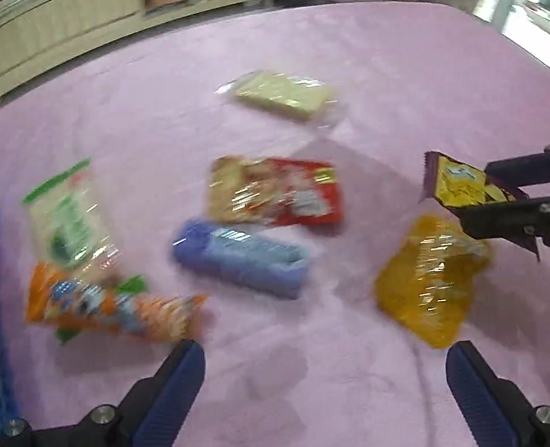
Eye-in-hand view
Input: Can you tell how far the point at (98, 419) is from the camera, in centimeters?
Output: 7 centimeters
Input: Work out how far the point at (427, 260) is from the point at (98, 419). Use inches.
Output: 8 inches
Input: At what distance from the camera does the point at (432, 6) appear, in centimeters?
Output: 53 centimeters
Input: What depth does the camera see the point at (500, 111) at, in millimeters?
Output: 328 millimeters
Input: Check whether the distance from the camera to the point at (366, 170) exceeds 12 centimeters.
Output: yes
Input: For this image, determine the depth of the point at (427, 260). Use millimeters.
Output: 206 millimeters
